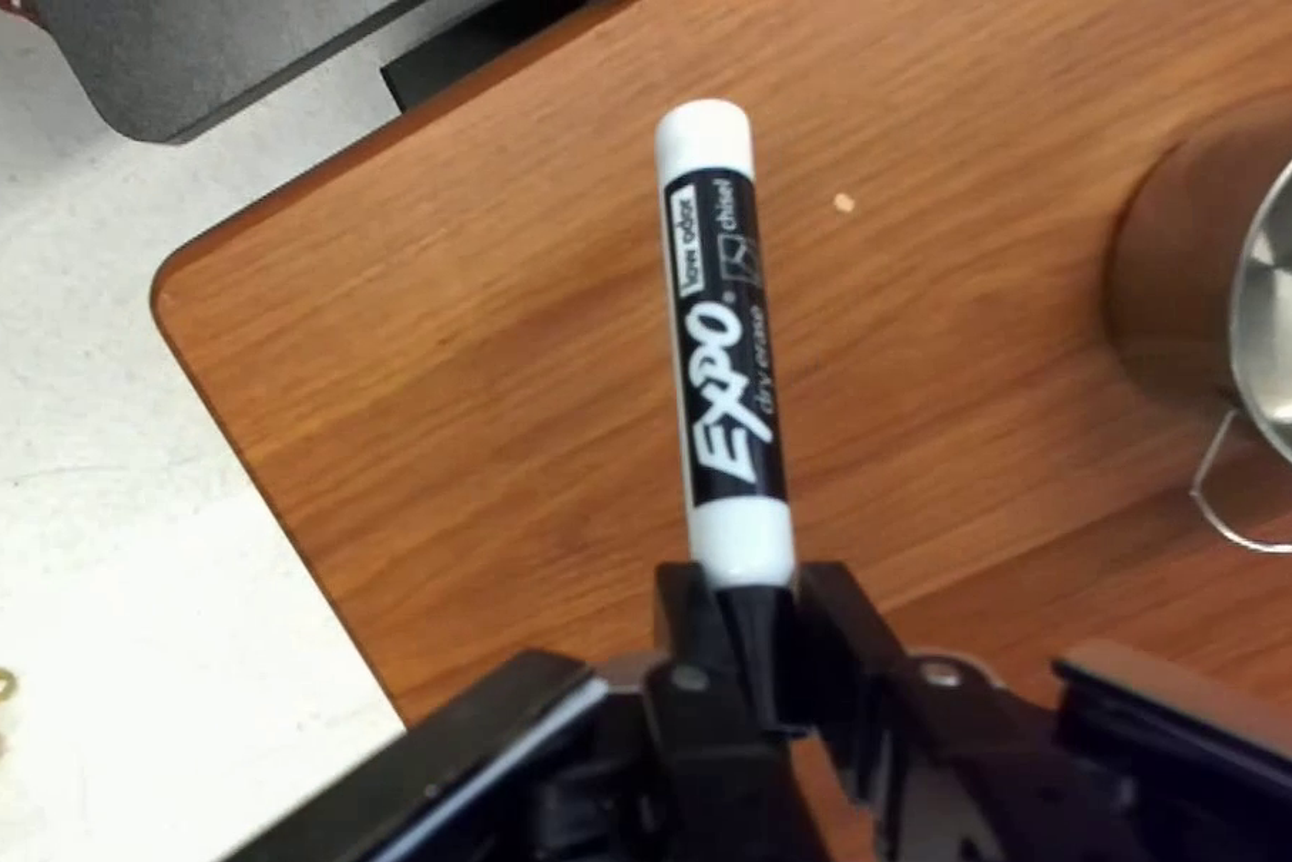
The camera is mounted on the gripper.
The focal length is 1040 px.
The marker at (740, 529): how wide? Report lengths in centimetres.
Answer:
1.6 cm
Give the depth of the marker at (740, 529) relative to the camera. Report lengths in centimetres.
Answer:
16.5 cm
